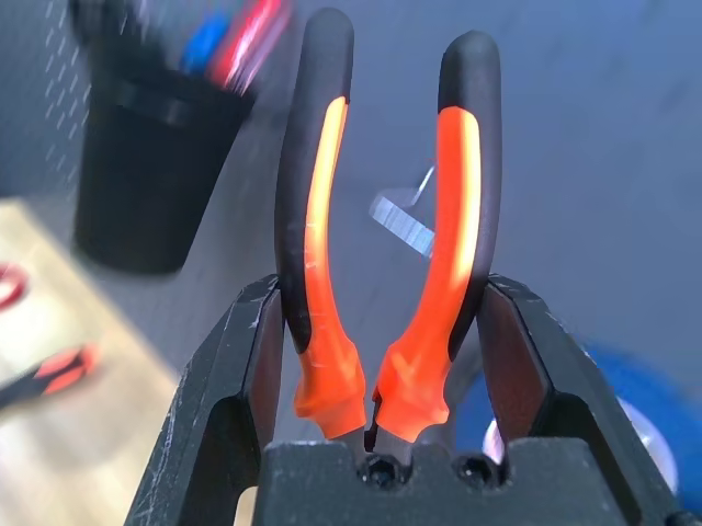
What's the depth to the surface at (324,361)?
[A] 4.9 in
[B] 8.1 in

[A] 4.9 in

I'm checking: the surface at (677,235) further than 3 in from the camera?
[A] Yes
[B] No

[A] Yes

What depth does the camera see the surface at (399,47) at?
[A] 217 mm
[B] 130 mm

[A] 217 mm

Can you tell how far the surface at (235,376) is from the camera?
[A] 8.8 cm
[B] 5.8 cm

[A] 8.8 cm

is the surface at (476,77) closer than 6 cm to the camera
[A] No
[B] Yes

[A] No

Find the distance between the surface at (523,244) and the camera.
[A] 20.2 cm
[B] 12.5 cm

[A] 20.2 cm

